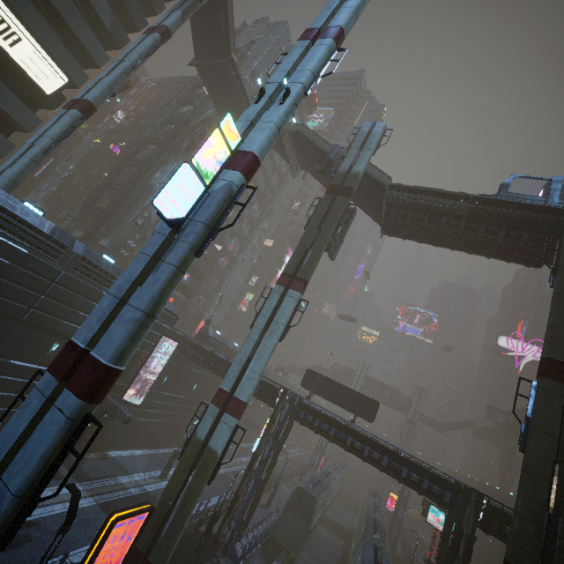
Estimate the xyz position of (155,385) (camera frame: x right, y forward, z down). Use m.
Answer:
(-12.75, 28.44, 10.44)

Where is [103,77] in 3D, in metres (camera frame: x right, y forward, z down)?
(-12.80, 20.23, -14.70)

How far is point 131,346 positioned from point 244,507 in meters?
19.3

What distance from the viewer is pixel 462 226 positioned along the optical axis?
21422 mm

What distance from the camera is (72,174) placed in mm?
40531

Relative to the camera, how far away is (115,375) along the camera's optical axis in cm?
855

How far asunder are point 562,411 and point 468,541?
10535 mm

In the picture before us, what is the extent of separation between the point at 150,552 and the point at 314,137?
34549 millimetres

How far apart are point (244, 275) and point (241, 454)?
31947mm

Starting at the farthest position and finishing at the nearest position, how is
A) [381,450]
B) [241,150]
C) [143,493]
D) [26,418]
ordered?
[143,493]
[381,450]
[241,150]
[26,418]

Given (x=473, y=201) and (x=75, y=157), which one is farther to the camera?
(x=75, y=157)

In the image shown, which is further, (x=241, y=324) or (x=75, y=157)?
(x=241, y=324)

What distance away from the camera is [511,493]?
45.0 metres

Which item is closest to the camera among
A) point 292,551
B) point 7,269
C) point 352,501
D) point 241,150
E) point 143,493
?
point 241,150

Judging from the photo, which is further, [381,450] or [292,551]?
[292,551]

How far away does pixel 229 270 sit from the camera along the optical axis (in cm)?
5025

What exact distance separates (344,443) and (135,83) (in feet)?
205

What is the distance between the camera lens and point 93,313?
9.39 metres

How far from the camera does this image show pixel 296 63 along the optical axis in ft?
44.8

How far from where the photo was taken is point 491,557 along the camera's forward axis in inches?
1575

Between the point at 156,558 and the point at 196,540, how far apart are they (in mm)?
6845

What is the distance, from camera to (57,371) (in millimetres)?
8617

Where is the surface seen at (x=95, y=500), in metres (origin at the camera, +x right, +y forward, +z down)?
(-12.54, 18.97, 14.67)
